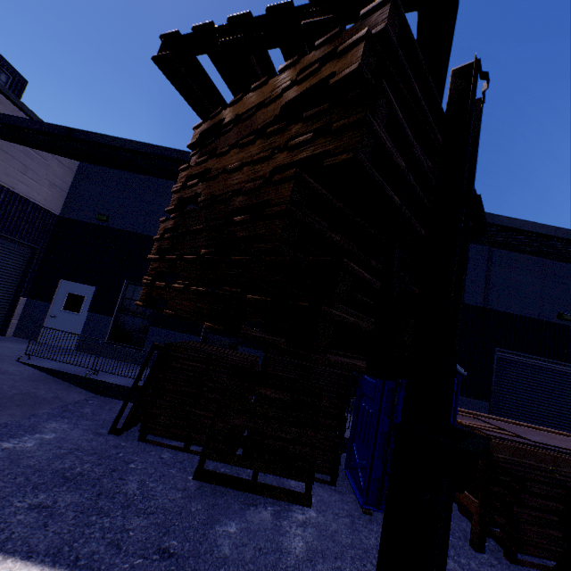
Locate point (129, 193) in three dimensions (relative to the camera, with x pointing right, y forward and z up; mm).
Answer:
(-6514, 11945, 3864)

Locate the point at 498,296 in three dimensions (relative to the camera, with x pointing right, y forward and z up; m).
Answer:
(8.38, 11.25, -0.44)

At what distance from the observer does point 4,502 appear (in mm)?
3336

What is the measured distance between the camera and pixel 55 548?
290 cm

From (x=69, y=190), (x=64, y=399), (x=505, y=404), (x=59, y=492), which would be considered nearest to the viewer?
(x=59, y=492)

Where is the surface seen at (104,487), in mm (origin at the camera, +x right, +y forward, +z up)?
(-2529, 3996, -2828)

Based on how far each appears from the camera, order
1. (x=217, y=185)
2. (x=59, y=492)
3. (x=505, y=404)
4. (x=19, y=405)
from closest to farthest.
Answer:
(x=217, y=185), (x=59, y=492), (x=19, y=405), (x=505, y=404)

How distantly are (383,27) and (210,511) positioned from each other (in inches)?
209

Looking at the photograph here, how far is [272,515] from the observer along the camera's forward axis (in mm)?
4215

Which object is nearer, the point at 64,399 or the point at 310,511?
the point at 310,511

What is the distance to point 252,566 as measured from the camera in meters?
3.21

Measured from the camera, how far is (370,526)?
4.47m

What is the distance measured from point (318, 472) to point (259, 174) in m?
5.83

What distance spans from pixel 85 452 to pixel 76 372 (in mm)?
4053

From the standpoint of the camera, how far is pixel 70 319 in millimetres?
11070

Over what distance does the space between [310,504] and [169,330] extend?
822 centimetres

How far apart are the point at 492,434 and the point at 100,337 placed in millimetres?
12164

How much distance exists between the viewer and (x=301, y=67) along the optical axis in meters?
1.72

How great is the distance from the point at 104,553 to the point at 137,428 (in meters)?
3.44

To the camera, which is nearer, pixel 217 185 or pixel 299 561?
pixel 217 185

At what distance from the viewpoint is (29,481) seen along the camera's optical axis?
3.79 meters

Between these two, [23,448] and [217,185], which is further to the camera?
[23,448]

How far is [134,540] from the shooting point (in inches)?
127
